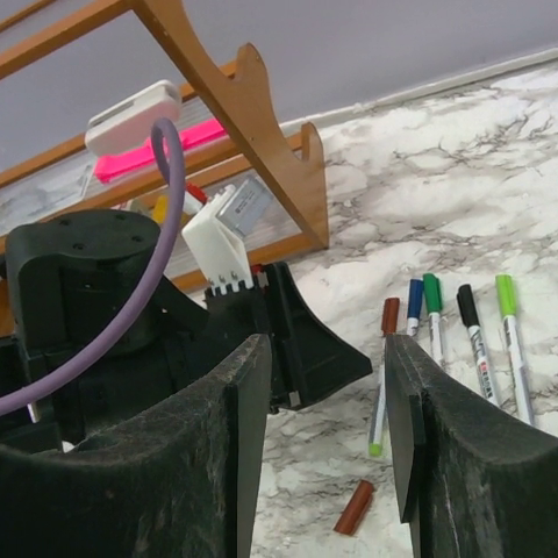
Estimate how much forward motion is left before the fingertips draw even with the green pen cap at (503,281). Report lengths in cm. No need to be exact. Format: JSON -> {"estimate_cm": 19}
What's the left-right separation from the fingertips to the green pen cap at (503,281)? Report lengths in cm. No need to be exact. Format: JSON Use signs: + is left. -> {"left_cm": -14}
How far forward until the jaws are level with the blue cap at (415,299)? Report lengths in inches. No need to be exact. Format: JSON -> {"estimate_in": 8}
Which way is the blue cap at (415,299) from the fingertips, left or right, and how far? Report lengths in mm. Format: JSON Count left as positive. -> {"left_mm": -66}
